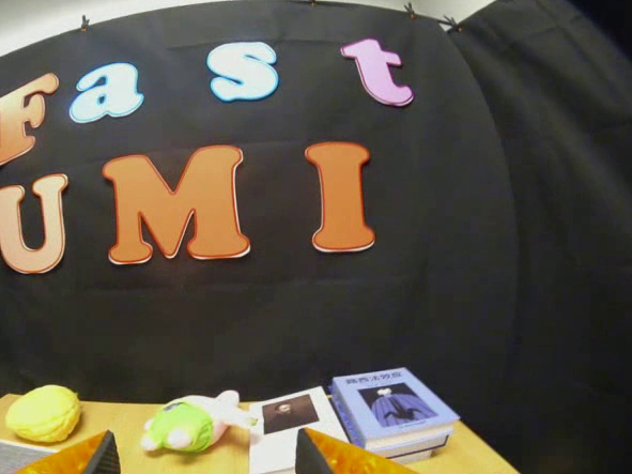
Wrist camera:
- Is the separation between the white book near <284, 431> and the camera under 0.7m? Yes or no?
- Yes.
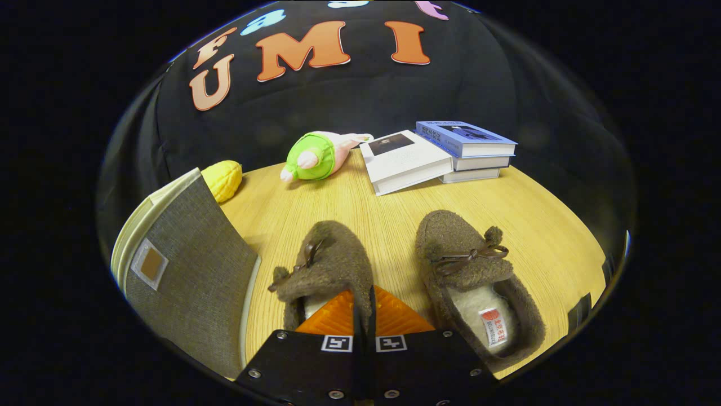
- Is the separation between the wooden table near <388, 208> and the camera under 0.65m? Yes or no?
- Yes.
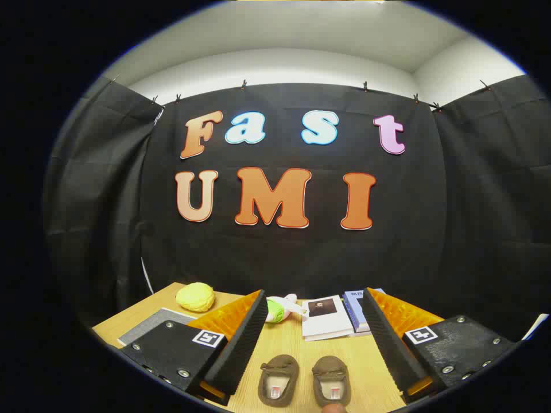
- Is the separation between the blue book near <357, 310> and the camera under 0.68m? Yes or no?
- Yes.
